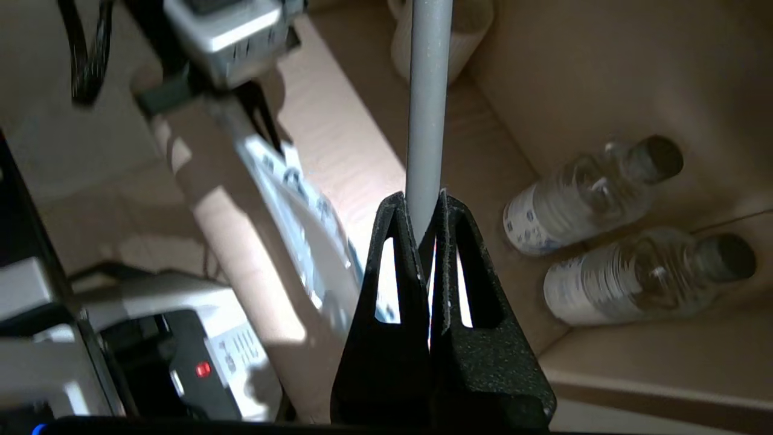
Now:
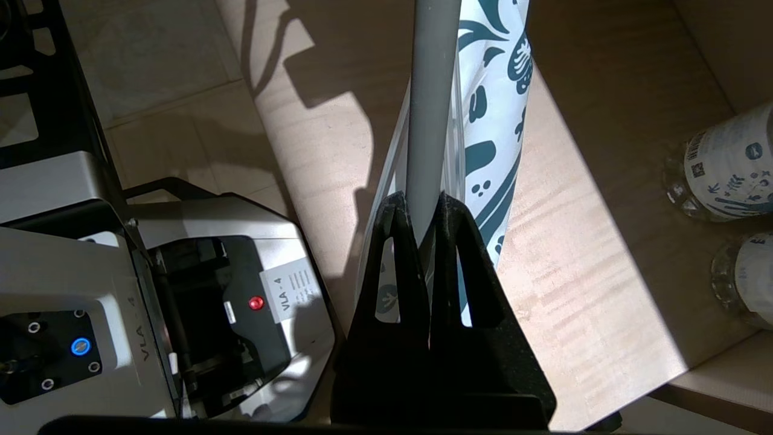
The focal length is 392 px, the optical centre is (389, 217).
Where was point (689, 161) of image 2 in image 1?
[505, 220]
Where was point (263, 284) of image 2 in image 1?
[208, 351]
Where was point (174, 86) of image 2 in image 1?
[101, 169]
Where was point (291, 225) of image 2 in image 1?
[230, 291]
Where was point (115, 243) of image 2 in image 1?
[71, 335]
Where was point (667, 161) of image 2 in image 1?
[497, 219]
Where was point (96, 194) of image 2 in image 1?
[51, 296]
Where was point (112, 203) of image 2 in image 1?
[65, 302]
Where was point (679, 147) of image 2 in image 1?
[501, 209]
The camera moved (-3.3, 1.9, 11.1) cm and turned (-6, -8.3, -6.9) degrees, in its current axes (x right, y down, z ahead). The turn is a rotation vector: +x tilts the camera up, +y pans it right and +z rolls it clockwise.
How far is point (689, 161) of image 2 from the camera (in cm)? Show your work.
Same point in image 1: (505, 220)
Lens distortion: small
With the camera's turn undone = (505, 220) rotated by (6, 8.3, 6.9) degrees = (572, 196)
Disparity in x = 572 - 689 = -117 px
Pixels from centre = 572 - 389 = 183 px
Depth = (focal length × move right - pixels from centre × move ahead) / disparity = (392 × (-3.3) - 183 × 11.1) / (-117) = (-1293.6 - 2031.3) / (-117) = -3324.9 / (-117) = 28.4 cm
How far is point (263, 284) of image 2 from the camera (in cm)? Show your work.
Same point in image 1: (208, 351)
Lens distortion: small
With the camera's turn undone = (208, 351) rotated by (6, 8.3, 6.9) degrees = (266, 283)
Disparity in x = 266 - 263 = 3 px, too small to triangulate
Depth by eye ≈ 73.9 cm
